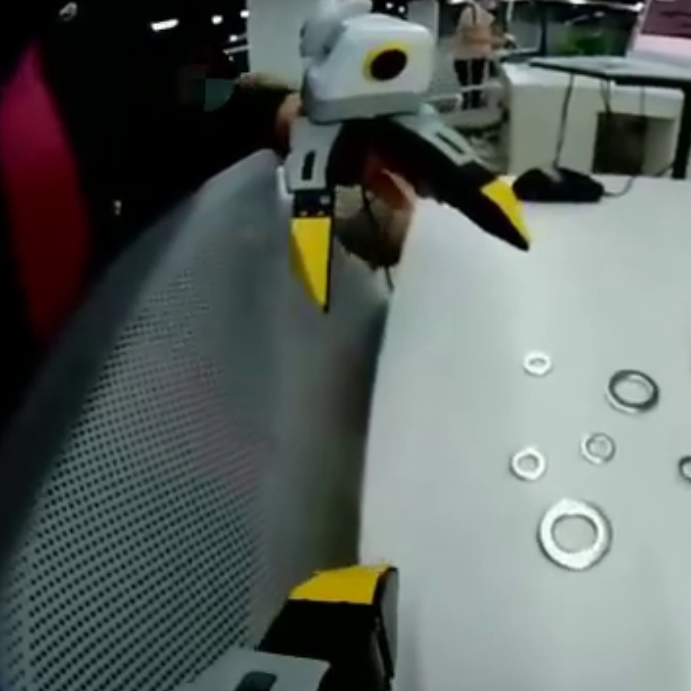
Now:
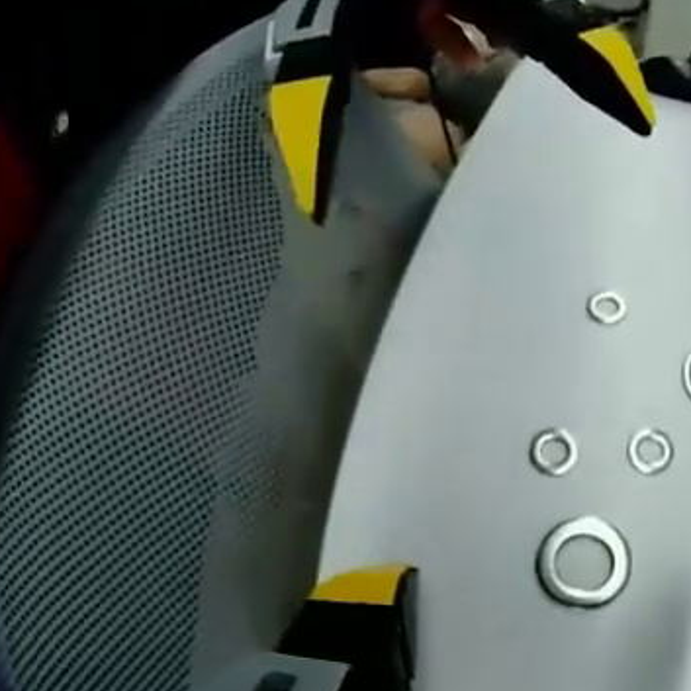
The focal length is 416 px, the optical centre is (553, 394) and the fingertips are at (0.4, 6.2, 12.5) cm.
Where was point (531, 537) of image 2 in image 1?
[527, 522]
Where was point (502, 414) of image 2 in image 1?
[477, 448]
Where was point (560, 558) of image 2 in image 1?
[555, 533]
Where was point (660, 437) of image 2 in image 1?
[602, 437]
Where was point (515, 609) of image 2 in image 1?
[519, 582]
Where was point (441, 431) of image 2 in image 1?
[437, 469]
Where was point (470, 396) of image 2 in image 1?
[453, 441]
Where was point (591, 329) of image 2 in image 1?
[529, 380]
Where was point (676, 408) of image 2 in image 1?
[606, 416]
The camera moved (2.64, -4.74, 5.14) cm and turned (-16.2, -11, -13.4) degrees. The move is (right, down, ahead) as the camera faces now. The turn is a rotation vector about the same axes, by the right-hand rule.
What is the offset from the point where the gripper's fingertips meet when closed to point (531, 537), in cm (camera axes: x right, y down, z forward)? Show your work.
In image 1: (527, 522)
Lens distortion: small
Corrected for the turn = (527, 522) rotated by (16.2, 11, 13.4) degrees = (592, 401)
Disparity in y = 401 - 537 = -136 px
Pixels from centre = 401 - 394 = 7 px
Depth = (focal length * move down - pixels from centre * move ahead) / disparity = (416 * (-4.74) - 7 * 5.14) / (-136) = (-1971.84 - 35.98) / (-136) = -2007.82 / (-136) = 14.8 cm
Right of the camera: about -0.8 cm
Down from the camera: about 5.3 cm
From the fingertips = (right, down, depth) - fingertips = (-0.8, 5.3, 14.8) - (0.4, 6.2, 12.5) = (-1.2, -0.9, 2.3) cm
Between the fingers? no
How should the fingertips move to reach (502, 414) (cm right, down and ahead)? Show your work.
In image 1: (477, 448)
Lens distortion: small
Corrected for the turn = (477, 448) rotated by (16.2, 11, 13.4) degrees = (561, 321)
Disparity in y = 321 - 414 = -93 px
Pixels from centre = 321 - 394 = -73 px
Depth = (focal length * move down - pixels from centre * move ahead) / disparity = (416 * (-4.74) - (-73) * 5.14) / (-93) = (-1971.84 - (-375.22)) / (-93) = -1596.62 / (-93) = 17.2 cm
Right of the camera = (x - centre x) * depth / focal length = (502 - 553) * 17.2 / 416 = -2.1 cm
Down from the camera = (y - centre y) * depth / focal length = (414 - 394) * 17.2 / 416 = 0.8 cm
From the fingertips = (right, down, depth) - fingertips = (-2.1, 0.8, 17.2) - (0.4, 6.2, 12.5) = (-2.5, -5.4, 4.7) cm
Between the fingers? no
